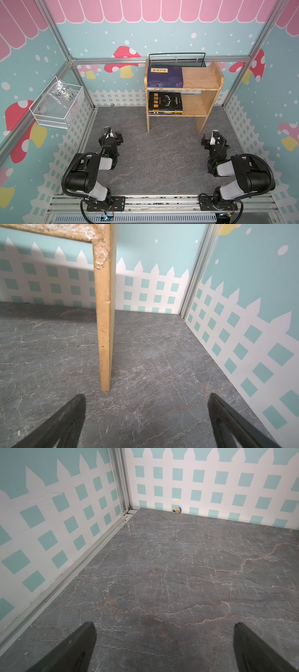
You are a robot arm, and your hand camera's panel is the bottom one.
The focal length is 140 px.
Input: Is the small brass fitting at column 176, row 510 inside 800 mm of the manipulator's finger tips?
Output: yes
